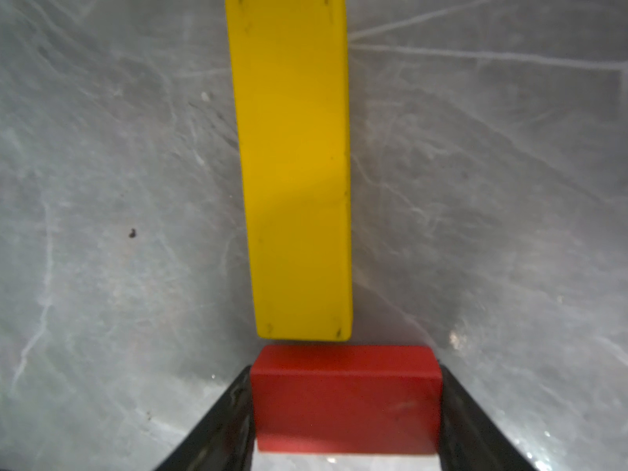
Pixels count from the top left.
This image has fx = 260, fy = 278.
Need depth of the point at (575, 308) from the camera. Report lengths in millimetres. Leave out the unit.

81

Report the depth value at the point at (162, 308). Report lengths in millimetres. Leave out the unit.

107

Along the viewing direction, how far away is the point at (42, 375), in millimetres? Leave out the unit.

123

How far off is the point at (42, 375) from the point at (283, 170), in millimetres? Leave out the unit.

139

From where this photo was taken, how far away is the point at (283, 170), in millimetres? Leave out the unit.

74

Find the distance between the point at (378, 395) and the camera. Report lengths in millimetres. Leave out the unit.

79

